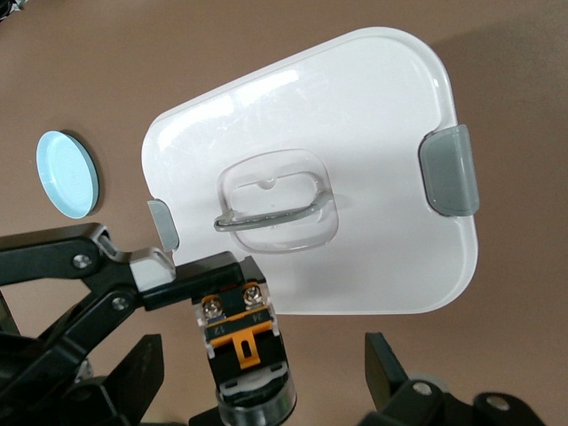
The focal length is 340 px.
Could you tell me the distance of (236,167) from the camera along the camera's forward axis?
34.0cm

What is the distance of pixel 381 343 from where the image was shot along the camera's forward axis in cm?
13.3

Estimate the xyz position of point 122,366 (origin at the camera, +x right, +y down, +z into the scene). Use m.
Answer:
(-0.059, 0.054, 0.122)

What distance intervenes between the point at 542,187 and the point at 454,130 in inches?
7.46

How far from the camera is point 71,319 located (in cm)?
21.9

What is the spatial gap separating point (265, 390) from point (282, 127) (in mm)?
207

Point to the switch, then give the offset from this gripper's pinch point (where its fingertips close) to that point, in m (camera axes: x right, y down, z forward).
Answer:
(241, 337), offset (-0.018, 0.022, 0.063)

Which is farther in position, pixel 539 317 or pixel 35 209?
pixel 35 209

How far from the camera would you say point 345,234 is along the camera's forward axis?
30.4 centimetres

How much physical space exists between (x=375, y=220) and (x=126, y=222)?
564 millimetres

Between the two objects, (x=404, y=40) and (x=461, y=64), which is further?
(x=461, y=64)

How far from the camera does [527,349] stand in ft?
1.328

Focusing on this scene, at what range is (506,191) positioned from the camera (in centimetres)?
36.9

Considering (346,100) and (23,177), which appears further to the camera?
(23,177)

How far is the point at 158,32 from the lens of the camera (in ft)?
1.701

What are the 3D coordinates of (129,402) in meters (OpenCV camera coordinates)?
(-0.054, 0.065, 0.118)

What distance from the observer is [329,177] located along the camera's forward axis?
0.965ft

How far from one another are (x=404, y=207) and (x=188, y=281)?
0.172 metres
